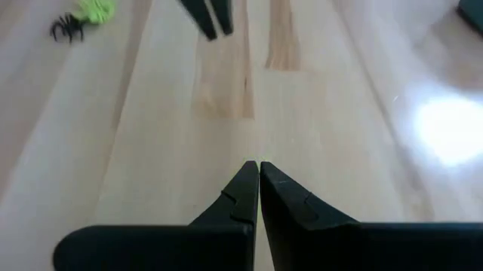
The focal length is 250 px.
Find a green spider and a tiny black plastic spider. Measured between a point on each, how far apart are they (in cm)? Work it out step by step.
Green spider: pixel (94, 13), depth: about 19.8 cm
Tiny black plastic spider: pixel (71, 25), depth: about 18.9 cm
Offset across the image: about 1.9 cm
Depth offset = 19.8 - 18.9 = 0.9 cm
Straight-line distance = sqrt(offset across the image^2 + depth offset^2) = sqrt(1.9^2 + 0.9^2) = 2.1 cm
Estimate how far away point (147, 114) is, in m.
0.158
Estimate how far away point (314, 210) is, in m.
0.065
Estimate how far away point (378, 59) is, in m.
0.220
